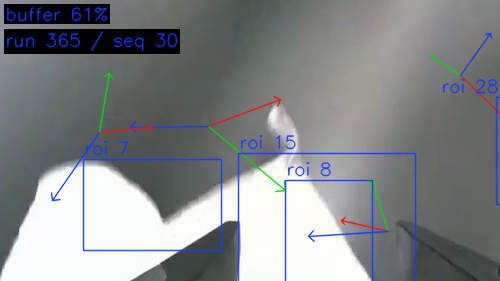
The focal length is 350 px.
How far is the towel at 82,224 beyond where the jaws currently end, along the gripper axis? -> 7.8 cm
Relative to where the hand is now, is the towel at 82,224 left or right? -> left
